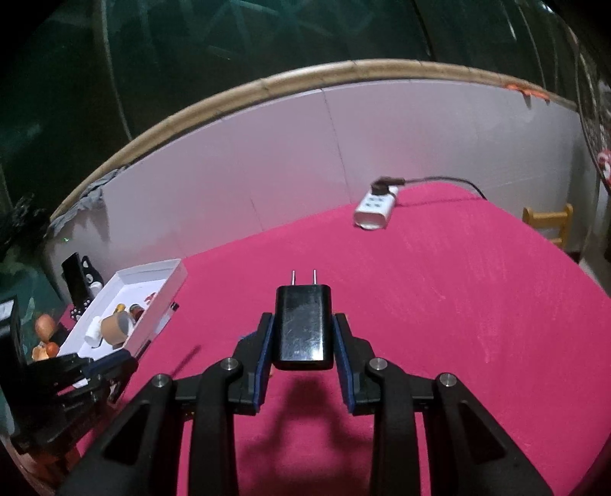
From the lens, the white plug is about 14.4 inches away.
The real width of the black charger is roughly 1.1 inches.
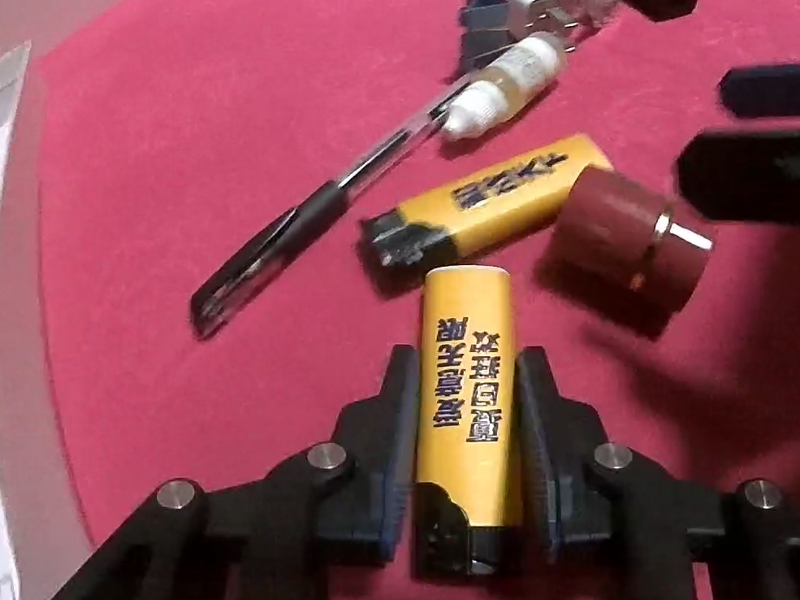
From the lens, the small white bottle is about 6.7 inches away.
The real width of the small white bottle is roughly 0.8 inches.
